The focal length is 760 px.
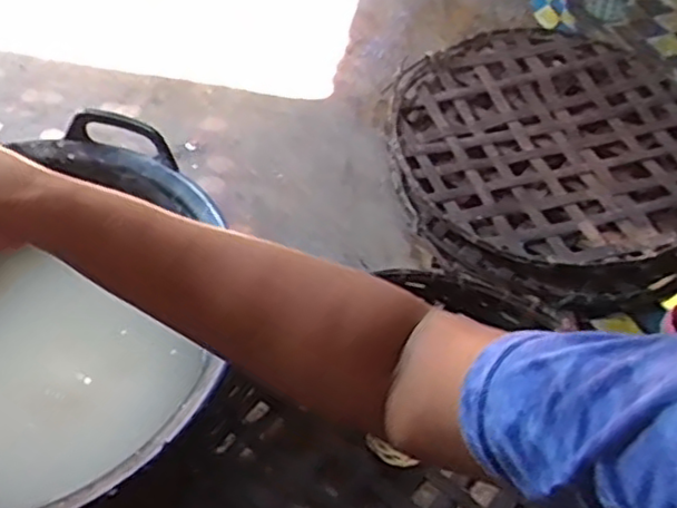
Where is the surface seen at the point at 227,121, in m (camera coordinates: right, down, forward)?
(-0.157, -0.187, 1.070)

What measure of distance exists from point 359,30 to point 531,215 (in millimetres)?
456

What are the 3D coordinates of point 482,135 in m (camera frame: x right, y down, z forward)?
(0.190, -0.157, 1.009)

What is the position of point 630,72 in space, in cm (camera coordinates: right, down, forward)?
(41.2, -25.5, 108.6)

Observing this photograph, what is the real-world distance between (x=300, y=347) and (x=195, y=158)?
658 mm

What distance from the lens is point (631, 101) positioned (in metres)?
1.044

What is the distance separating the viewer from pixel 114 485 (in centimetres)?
59.8

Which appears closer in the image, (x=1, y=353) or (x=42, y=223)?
(x=42, y=223)

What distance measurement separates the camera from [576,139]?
1.014 metres

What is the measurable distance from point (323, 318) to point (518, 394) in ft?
0.380

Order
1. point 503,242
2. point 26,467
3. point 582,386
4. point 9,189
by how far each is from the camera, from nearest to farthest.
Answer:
point 582,386, point 9,189, point 26,467, point 503,242

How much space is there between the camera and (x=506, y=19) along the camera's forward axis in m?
1.215

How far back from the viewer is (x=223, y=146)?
104.1 centimetres

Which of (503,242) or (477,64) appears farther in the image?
(477,64)

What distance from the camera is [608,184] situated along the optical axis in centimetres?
96.1

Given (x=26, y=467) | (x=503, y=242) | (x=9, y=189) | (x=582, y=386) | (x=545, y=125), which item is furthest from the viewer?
(x=545, y=125)

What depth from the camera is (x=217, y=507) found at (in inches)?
29.26

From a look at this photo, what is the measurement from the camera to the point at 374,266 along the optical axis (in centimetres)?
95.9

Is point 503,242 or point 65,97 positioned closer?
point 503,242

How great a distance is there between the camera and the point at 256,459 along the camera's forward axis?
0.790 meters

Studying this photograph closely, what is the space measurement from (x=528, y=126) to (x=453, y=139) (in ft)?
0.363

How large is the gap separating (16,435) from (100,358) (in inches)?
4.20

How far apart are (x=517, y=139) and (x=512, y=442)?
71.5 cm
